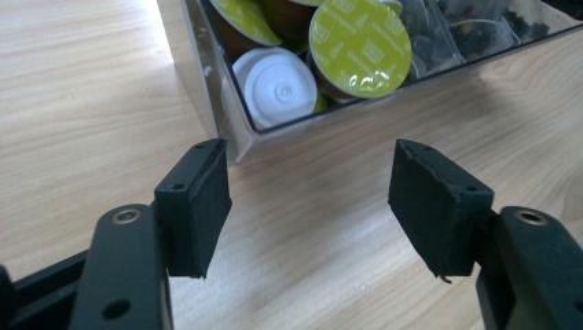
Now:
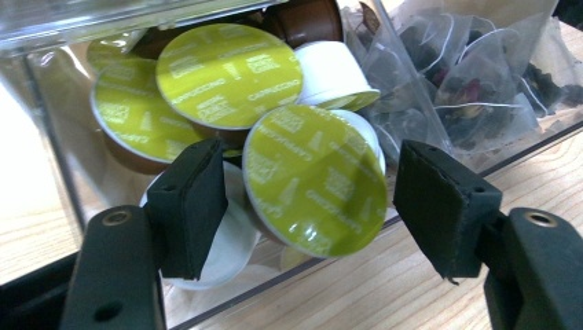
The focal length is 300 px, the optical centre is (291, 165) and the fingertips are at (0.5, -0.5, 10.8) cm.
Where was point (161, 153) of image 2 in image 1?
[251, 33]
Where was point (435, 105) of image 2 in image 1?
[446, 23]
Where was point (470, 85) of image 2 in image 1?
[466, 10]
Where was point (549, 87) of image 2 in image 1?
[522, 24]
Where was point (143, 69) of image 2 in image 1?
out of view
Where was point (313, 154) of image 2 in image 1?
[358, 29]
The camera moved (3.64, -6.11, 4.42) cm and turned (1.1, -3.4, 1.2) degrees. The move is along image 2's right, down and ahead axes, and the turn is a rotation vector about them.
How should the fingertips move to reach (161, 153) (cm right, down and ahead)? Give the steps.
Match in image 1: (251, 33)
Lens distortion: small
Corrected for the turn = (251, 33) rotated by (-1.1, 3.4, -1.2) degrees = (267, 41)
Shift in y = 41 − 153 = -112 px
Pixels from centre = 41 − 165 = -124 px
Depth = (focal length × move down − pixels from centre × move ahead) ÷ shift = (300 × (-6.11) − (-124) × 4.42) ÷ (-112) = (-1833 − (-548.08)) ÷ (-112) = -1284.92 ÷ (-112) = 11.5 cm
Right of the camera = (x − centre x) × depth ÷ focal length = (161 − 291) × 11.5 ÷ 300 = -5.0 cm
Down from the camera = (y − centre y) × depth ÷ focal length = (153 − 165) × 11.5 ÷ 300 = -0.5 cm
From the fingertips = (right, down, depth) − fingertips = (-5.0, -0.5, 11.5) − (0.5, -0.5, 10.8) = (-5.5, 0.0, 0.7) cm
Between the fingers? no
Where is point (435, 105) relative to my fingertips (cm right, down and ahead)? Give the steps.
Match in image 1: (446, 23)
Lens distortion: small
Corrected for the turn = (446, 23) rotated by (-1.1, 3.4, -1.2) degrees = (465, 22)
Shift in y = 22 − 105 = -83 px
Pixels from centre = 22 − 165 = -143 px
Depth = (focal length × move down − pixels from centre × move ahead) ÷ shift = (300 × (-6.11) − (-143) × 4.42) ÷ (-83) = (-1833 − (-632.06)) ÷ (-83) = -1200.94 ÷ (-83) = 14.5 cm
Right of the camera = (x − centre x) × depth ÷ focal length = (435 − 291) × 14.5 ÷ 300 = 7.0 cm
Down from the camera = (y − centre y) × depth ÷ focal length = (105 − 165) × 14.5 ÷ 300 = -2.9 cm
From the fingertips = (right, down, depth) − fingertips = (7.0, -2.9, 14.5) − (0.5, -0.5, 10.8) = (6.5, -2.4, 3.7) cm
Between the fingers? no
